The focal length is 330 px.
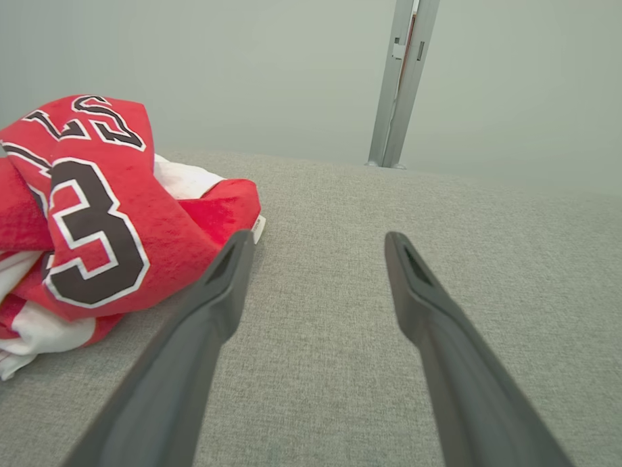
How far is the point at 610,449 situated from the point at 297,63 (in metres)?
0.703

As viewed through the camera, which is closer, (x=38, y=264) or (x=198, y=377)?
(x=198, y=377)

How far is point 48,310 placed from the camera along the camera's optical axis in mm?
176

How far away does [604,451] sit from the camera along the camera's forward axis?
173 mm

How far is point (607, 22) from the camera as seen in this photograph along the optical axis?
59.4 centimetres

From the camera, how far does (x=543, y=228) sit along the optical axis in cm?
33.9

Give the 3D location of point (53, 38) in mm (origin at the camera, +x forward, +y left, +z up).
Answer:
(645, 530, 401)

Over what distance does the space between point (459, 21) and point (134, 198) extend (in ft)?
2.272

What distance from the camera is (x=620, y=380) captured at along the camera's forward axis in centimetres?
20.5

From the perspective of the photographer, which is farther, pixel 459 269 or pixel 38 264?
pixel 459 269

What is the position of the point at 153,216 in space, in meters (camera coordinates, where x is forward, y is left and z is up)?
(0.177, 0.084, 0.009)

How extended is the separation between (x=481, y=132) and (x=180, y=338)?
2.684 ft

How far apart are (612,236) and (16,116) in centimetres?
111.6

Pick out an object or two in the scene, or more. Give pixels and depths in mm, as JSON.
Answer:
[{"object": "garment", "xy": [79, 220], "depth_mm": 155}]

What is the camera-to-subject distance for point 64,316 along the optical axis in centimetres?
16.8

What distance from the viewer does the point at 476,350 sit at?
0.219 ft

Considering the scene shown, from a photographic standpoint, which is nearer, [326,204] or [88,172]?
[88,172]

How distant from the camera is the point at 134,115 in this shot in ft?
0.718
